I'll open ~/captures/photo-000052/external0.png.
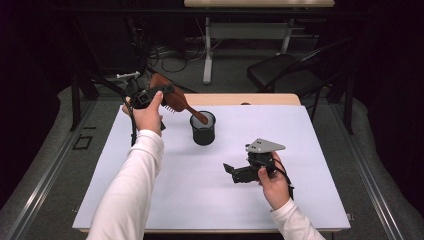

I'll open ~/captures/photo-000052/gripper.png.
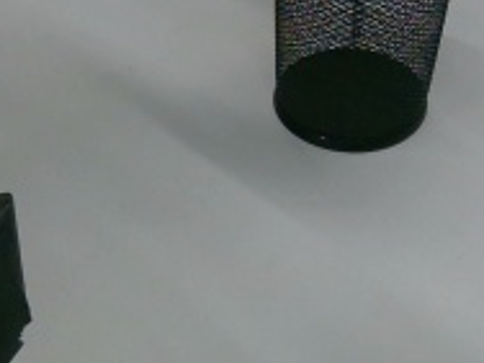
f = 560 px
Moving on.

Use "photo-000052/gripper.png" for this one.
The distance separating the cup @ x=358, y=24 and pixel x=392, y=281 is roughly 10.7 centimeters.
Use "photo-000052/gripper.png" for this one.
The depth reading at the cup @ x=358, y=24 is 23.0 centimeters.
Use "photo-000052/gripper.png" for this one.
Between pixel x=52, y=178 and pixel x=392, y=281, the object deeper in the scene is pixel x=52, y=178.
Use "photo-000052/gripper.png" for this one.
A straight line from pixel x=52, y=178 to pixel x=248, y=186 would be 9.9 centimeters long.
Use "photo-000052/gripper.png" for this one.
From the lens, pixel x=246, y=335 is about 21.9 centimeters away.
